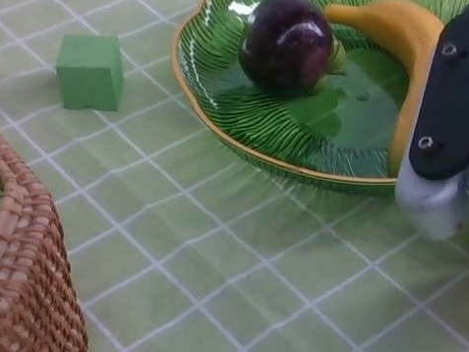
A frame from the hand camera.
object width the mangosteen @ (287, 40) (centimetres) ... 6.6
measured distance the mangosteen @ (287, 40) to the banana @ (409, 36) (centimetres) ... 8.2
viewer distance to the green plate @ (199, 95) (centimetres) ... 59.1
